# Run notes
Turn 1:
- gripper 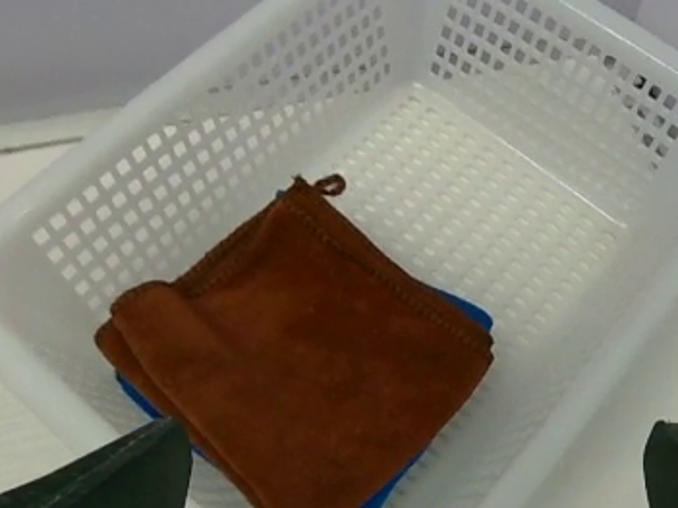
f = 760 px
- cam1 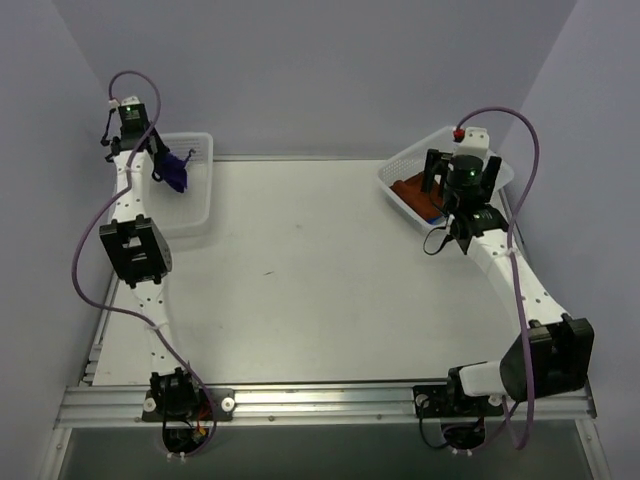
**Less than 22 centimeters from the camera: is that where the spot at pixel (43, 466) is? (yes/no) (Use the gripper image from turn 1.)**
no

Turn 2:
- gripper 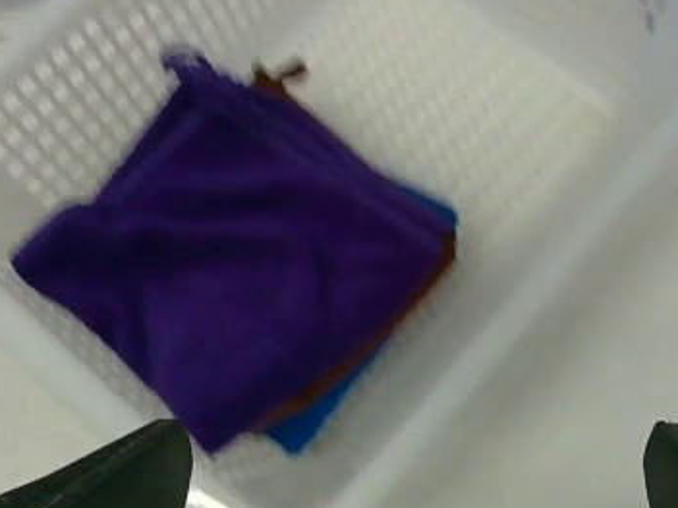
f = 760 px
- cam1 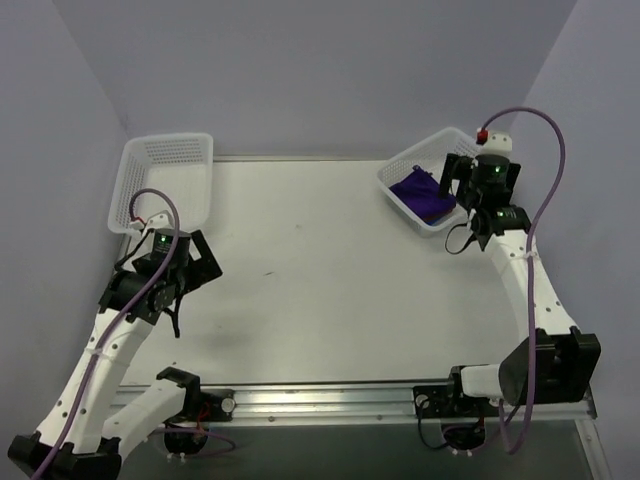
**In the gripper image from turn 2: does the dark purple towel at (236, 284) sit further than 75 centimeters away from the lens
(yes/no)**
no

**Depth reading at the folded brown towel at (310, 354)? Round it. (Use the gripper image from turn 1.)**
Looks like 38 centimeters.

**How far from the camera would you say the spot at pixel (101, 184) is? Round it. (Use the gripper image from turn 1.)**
Maybe 39 centimeters.

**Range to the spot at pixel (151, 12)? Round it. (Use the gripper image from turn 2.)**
41 centimeters.

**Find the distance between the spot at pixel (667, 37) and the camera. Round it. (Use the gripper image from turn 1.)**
Its depth is about 54 centimeters.

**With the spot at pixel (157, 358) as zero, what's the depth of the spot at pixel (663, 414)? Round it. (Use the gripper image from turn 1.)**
6 centimeters behind.

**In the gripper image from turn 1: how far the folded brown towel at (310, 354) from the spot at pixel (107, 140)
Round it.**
That's roughly 14 centimeters.

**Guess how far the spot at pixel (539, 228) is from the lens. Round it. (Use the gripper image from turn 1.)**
47 centimeters or so.

